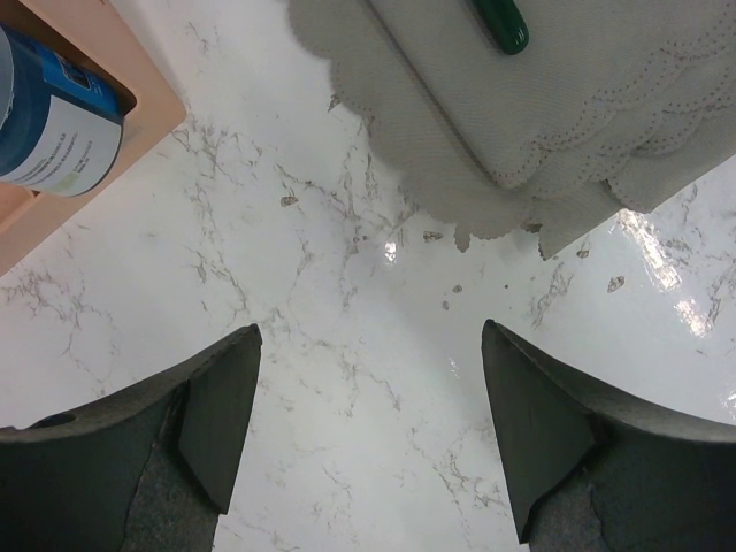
Operator: Is the spot at pixel (308, 214) more in the foreground than the spot at pixel (520, 160)?
1. No
2. Yes
Robot: 1.
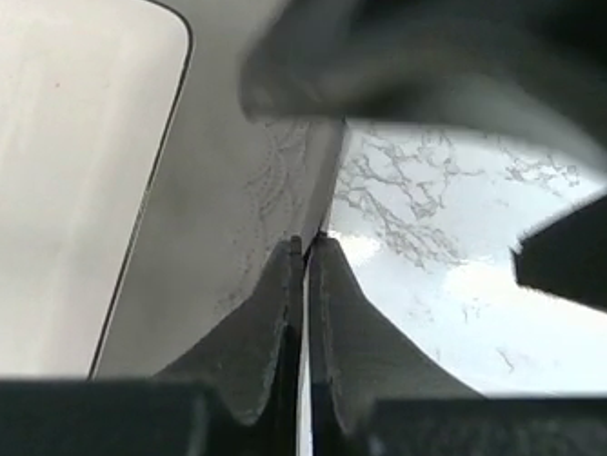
Operator: Is the spot at pixel (82, 358) more in the foreground than the spot at pixel (382, 355)?
1. No
2. Yes
Robot: 1.
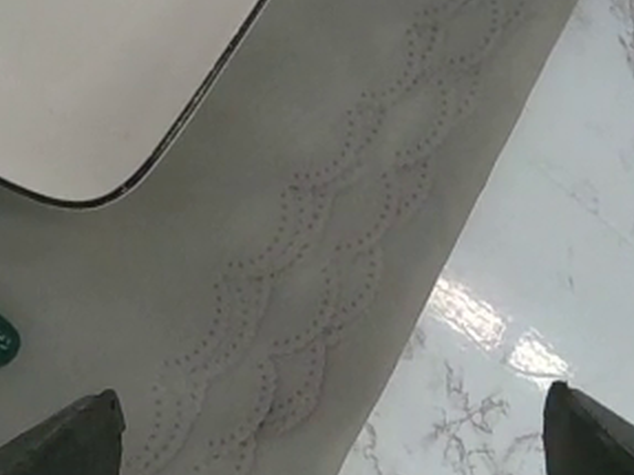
Operator: Is the spot at pixel (610, 425) more in the foreground than the spot at pixel (314, 91)?
1. Yes
2. No
Robot: 1.
